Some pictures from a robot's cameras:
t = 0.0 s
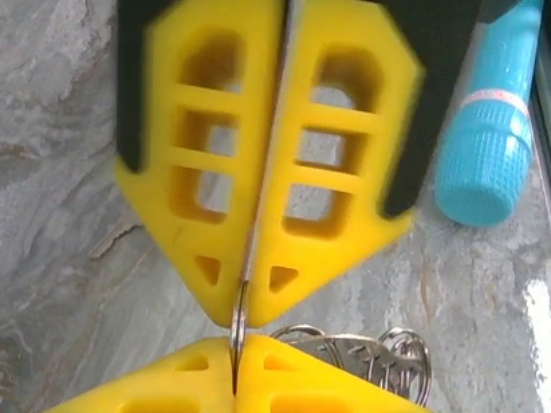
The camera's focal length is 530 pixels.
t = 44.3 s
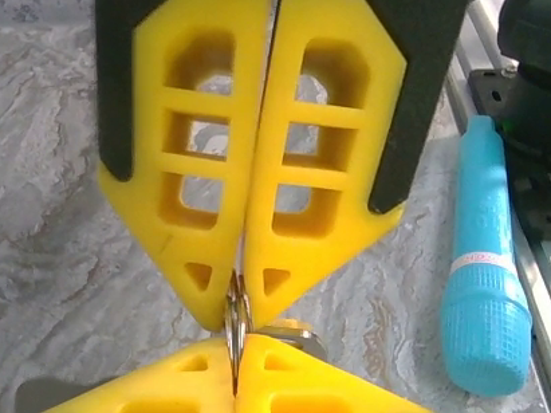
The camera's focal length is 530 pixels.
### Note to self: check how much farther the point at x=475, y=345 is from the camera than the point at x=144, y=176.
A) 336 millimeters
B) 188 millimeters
B)

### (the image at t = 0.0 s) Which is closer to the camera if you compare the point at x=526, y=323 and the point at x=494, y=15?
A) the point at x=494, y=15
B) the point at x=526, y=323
A)

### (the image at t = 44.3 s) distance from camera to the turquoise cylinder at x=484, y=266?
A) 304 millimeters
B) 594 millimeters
A)

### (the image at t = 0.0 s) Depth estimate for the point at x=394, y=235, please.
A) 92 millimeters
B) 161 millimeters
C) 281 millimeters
A)

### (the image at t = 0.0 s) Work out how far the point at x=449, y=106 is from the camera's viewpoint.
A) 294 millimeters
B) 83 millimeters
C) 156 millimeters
B)

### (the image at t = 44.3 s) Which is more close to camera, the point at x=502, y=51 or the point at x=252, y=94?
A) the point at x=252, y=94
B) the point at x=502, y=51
A)

